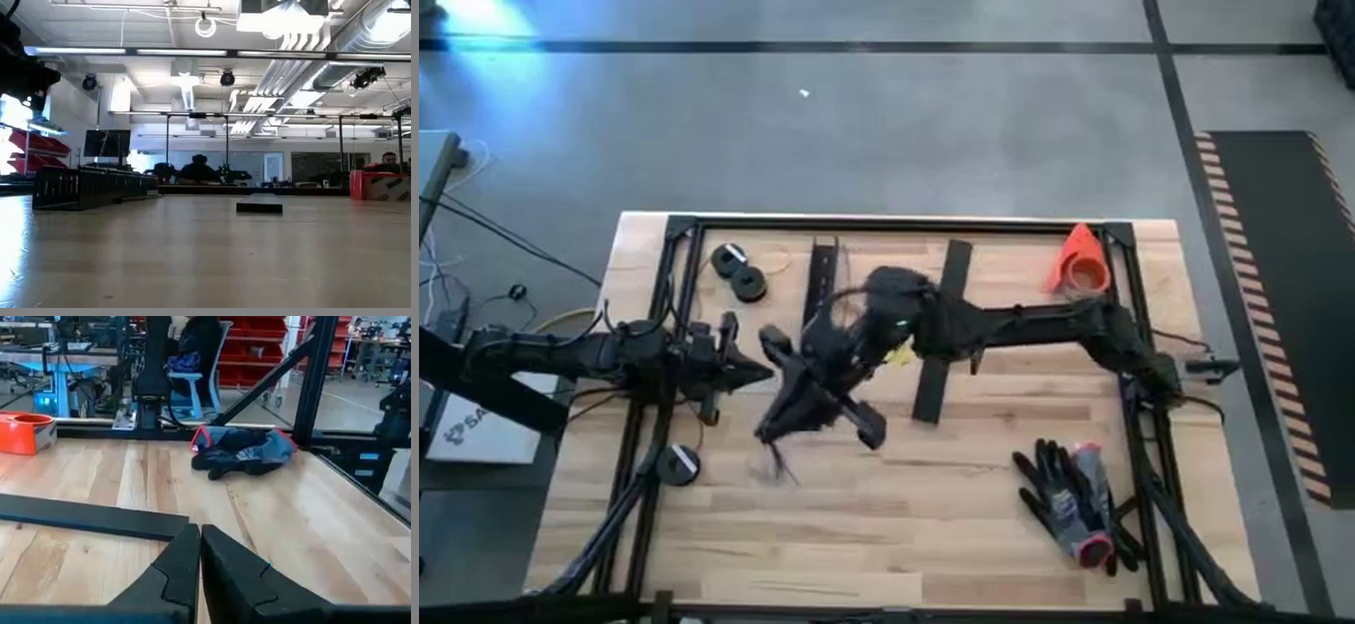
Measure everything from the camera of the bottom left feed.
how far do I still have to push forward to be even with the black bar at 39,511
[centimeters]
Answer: Approx. 29.6 centimeters
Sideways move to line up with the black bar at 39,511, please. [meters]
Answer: 0.188 meters left
